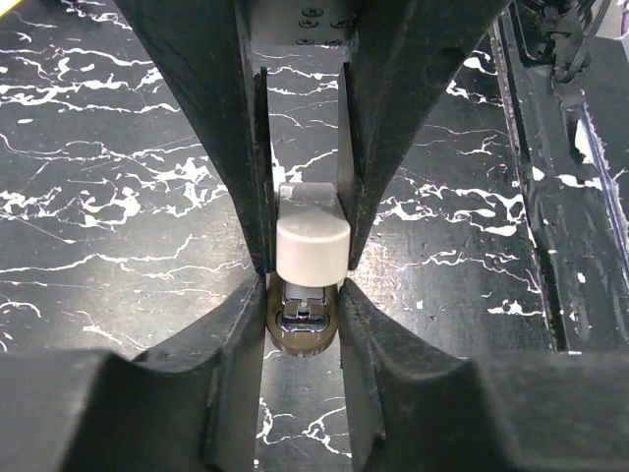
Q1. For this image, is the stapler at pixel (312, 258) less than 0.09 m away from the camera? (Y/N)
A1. N.

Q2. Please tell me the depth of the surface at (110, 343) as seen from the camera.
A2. The camera depth at the surface at (110, 343) is 0.251 m.

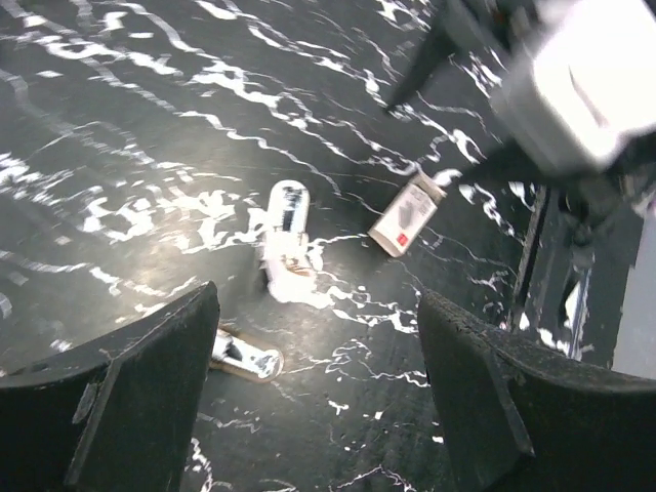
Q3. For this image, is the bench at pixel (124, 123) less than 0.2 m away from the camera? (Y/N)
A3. N.

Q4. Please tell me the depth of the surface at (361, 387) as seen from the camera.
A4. The camera depth at the surface at (361, 387) is 0.309 m.

